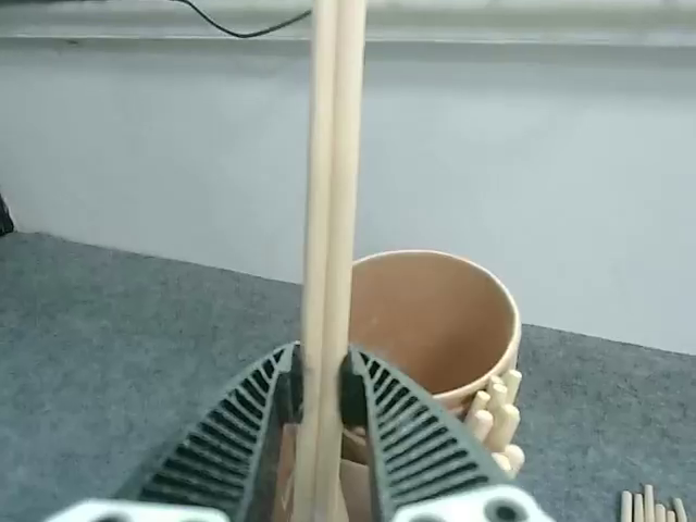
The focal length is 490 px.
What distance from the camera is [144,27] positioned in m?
0.434

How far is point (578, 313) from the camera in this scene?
418 millimetres

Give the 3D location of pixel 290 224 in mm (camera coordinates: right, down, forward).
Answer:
(-71, -37, 494)

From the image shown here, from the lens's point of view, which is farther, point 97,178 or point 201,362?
point 97,178

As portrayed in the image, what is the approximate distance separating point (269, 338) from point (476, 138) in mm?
247

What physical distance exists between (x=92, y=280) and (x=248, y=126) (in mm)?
259

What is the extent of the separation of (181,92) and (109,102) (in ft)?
0.317

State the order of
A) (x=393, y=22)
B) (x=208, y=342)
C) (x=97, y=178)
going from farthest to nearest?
(x=97, y=178) > (x=208, y=342) > (x=393, y=22)

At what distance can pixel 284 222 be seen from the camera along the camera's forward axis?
1.626ft

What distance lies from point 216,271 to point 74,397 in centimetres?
19.9

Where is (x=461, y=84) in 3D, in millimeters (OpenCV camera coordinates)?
(75, -132, 367)

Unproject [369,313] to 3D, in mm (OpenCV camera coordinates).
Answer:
(3, 23, 214)

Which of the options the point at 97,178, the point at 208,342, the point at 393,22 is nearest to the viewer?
the point at 393,22

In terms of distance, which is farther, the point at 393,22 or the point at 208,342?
the point at 208,342

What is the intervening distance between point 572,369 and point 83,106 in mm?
547

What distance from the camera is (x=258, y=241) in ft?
1.706

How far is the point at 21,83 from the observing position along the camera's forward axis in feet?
1.781

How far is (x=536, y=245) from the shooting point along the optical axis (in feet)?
1.328

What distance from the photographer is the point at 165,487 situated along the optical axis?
3.17 inches

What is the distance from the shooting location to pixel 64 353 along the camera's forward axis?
44.0cm

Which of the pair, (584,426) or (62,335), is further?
(62,335)

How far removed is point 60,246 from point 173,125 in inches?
10.25

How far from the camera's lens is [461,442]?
0.296 ft
